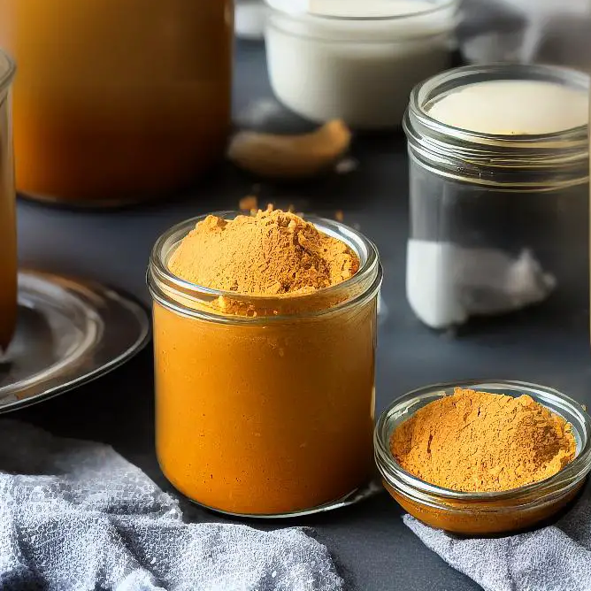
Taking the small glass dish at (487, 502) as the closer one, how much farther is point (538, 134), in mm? about 104 mm
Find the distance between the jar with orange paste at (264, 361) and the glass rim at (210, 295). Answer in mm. about 26 mm
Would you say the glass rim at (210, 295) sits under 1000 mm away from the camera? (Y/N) Y
